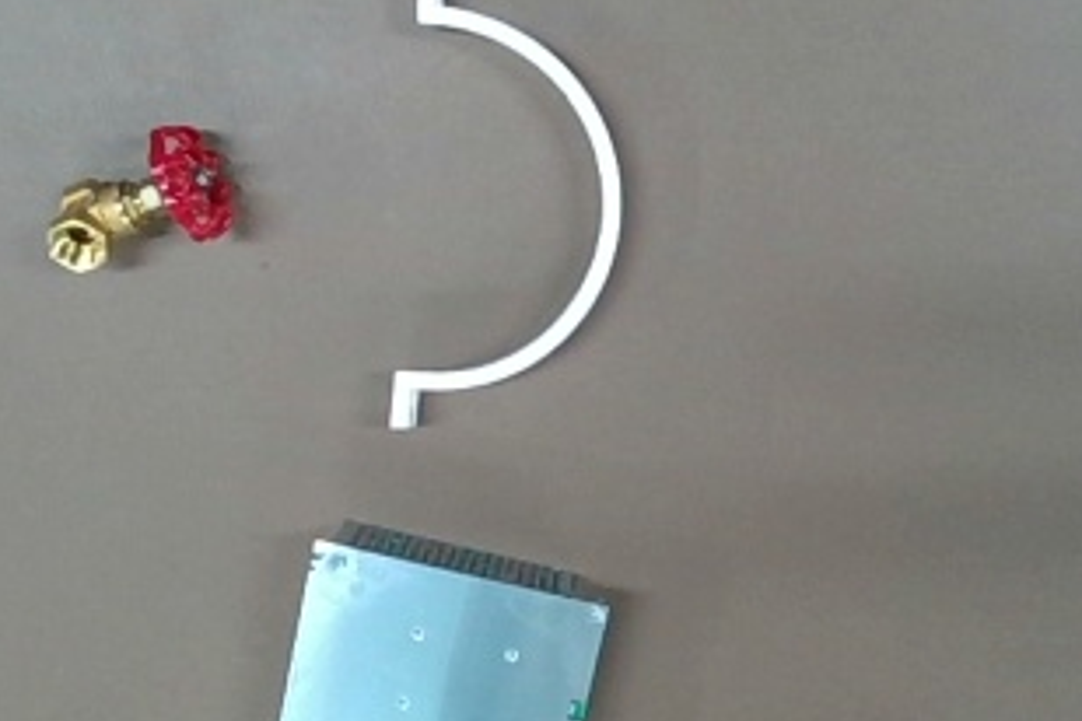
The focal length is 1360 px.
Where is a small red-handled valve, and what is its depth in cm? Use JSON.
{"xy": [183, 197], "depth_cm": 56.0}
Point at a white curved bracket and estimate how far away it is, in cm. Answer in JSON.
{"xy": [411, 383], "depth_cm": 58.7}
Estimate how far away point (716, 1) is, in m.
0.577
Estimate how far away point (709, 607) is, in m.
0.621
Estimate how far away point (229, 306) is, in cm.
60.8
